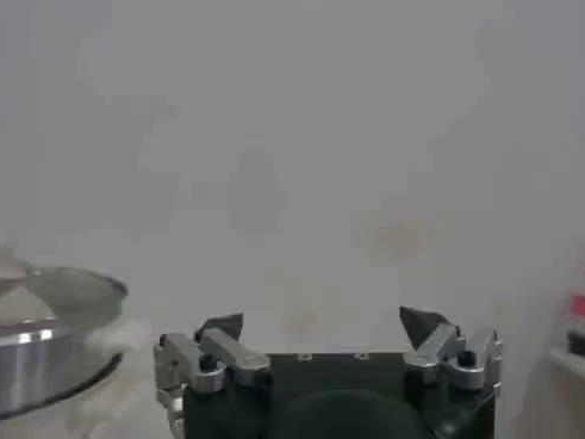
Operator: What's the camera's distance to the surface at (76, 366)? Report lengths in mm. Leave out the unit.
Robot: 357
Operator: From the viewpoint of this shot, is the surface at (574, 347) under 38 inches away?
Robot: Yes.
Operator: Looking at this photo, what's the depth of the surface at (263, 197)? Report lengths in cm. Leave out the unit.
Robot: 72.4
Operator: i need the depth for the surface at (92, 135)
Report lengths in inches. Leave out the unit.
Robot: 29.5
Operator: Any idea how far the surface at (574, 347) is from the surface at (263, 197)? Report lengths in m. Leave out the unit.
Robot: 0.606
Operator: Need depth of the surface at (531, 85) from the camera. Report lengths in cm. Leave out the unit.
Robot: 68.4
